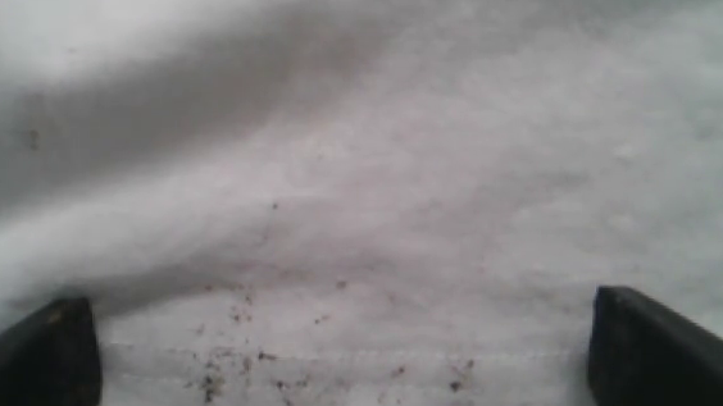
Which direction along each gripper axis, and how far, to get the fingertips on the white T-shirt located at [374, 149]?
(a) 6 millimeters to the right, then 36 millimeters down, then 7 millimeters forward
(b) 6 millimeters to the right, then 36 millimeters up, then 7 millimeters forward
(b)
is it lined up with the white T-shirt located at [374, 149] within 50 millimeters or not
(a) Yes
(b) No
(a)
